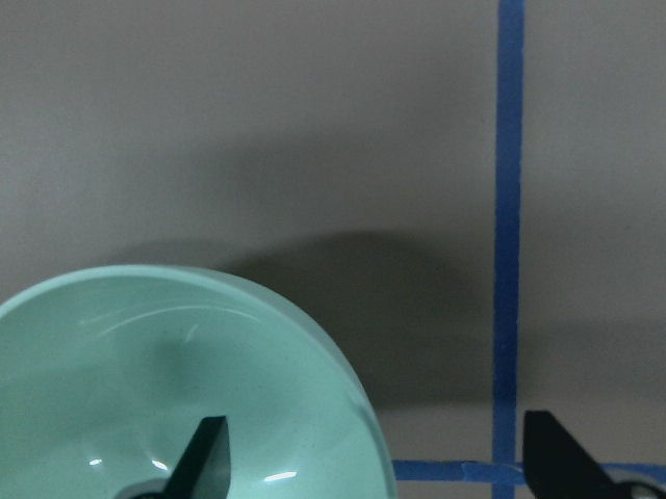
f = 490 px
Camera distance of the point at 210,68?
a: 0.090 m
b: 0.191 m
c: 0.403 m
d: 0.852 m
b
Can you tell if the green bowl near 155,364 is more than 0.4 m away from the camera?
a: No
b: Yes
a
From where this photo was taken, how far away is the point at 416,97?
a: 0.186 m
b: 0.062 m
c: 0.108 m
a
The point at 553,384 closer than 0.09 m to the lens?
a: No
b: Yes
a
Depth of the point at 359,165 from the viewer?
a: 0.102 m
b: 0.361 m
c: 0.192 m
c
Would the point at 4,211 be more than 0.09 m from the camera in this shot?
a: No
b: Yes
b
